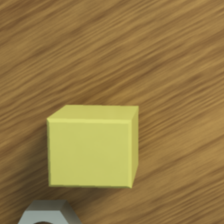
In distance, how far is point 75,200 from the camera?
11.04 inches

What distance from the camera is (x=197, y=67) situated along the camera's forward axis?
0.850 feet

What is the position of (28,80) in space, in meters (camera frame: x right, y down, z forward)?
(-0.044, -0.017, 0.272)

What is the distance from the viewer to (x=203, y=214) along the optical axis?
0.27 meters

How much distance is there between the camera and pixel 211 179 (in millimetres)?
268

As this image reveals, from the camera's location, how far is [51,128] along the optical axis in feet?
0.75

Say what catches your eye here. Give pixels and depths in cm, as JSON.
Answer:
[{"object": "block", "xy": [93, 146], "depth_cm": 22.9}]

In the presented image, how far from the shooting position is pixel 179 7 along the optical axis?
255mm

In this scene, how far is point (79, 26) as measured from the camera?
26.4cm

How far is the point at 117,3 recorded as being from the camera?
0.26 metres

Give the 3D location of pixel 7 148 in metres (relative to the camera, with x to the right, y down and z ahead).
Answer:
(-0.057, 0.020, 0.280)
